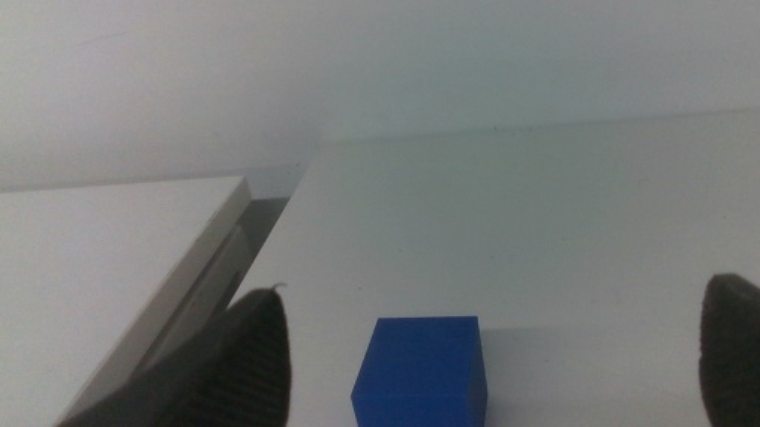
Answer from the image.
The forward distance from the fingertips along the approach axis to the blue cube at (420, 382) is 0.142 meters.
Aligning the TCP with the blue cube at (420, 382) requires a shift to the left.
